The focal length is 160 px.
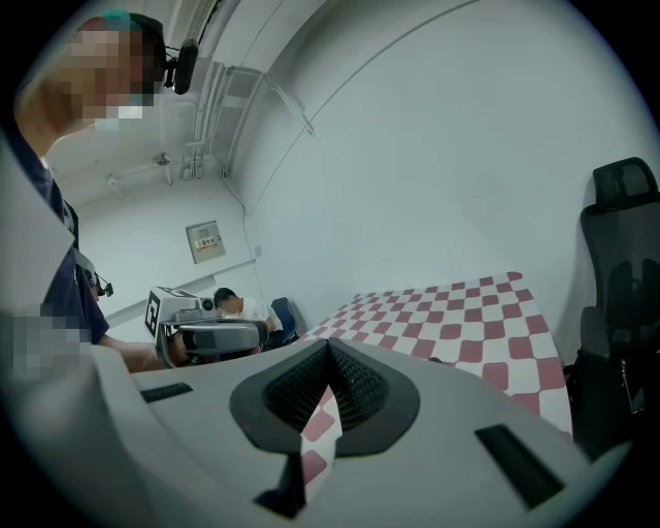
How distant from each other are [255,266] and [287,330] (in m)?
1.135

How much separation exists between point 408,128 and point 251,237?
2369 millimetres

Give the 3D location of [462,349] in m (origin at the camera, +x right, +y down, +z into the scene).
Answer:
(0.367, 0.242, 0.322)

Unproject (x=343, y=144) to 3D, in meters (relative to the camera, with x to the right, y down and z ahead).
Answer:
(0.087, -0.752, 0.860)

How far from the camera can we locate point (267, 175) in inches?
60.86

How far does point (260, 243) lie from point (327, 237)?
1380 millimetres

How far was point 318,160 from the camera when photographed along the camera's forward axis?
103.6cm

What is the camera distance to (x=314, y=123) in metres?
0.942

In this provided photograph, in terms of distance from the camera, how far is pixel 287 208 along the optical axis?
1475mm

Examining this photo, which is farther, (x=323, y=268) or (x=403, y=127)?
(x=323, y=268)

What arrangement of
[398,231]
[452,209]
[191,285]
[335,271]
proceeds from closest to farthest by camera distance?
[452,209] → [398,231] → [335,271] → [191,285]

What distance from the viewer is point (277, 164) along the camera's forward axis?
4.495ft

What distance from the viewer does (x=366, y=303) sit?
945mm

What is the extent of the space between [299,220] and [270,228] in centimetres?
62.7

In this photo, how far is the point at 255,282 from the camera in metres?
2.295

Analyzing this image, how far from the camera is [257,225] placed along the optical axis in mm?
2087

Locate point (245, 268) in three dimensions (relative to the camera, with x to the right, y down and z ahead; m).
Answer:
(-1.298, 0.101, 2.225)

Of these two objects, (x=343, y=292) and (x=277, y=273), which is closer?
(x=343, y=292)

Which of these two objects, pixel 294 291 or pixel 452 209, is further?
pixel 294 291

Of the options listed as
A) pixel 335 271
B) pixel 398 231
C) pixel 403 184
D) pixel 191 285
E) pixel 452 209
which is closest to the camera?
pixel 452 209

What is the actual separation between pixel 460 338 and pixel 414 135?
88.7cm

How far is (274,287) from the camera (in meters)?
2.292

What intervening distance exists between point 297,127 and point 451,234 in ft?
4.527
